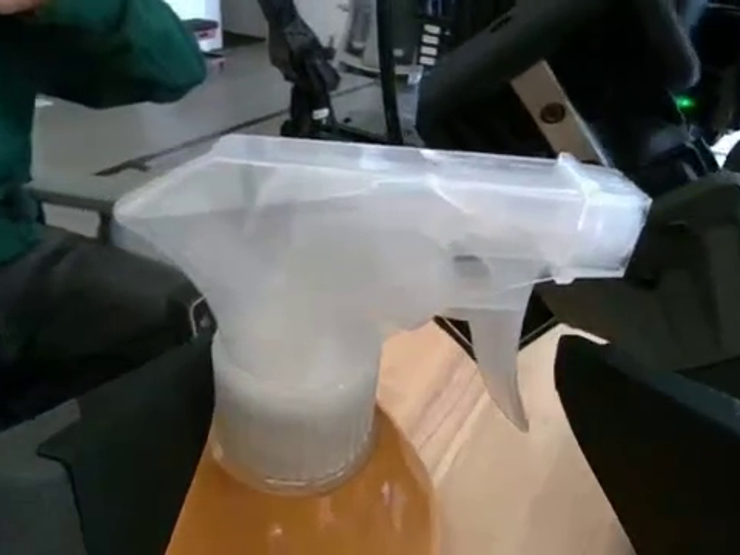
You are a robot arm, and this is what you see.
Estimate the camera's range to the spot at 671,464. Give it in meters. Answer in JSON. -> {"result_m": 0.08}
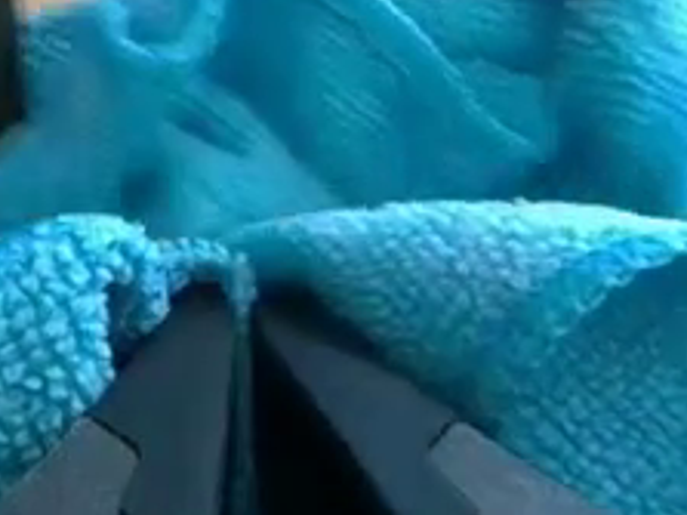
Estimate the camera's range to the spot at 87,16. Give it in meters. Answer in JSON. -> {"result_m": 0.12}
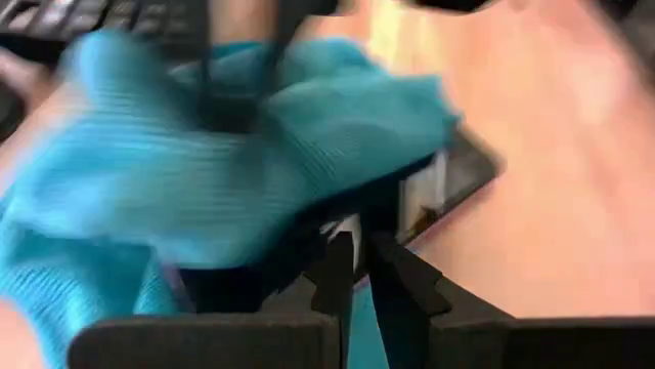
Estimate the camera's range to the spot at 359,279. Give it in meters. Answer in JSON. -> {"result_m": 0.14}
